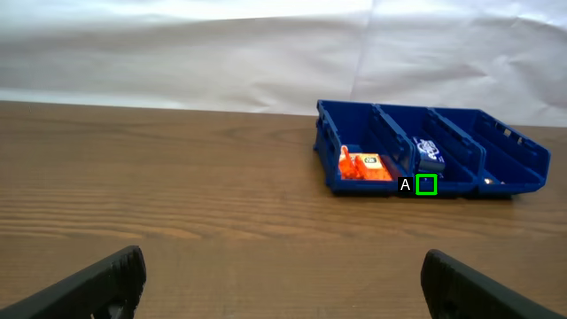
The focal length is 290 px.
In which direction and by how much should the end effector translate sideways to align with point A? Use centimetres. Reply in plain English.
Should be 18.1 centimeters to the right.
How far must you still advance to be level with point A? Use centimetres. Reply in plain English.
Point A: 26.9 centimeters.
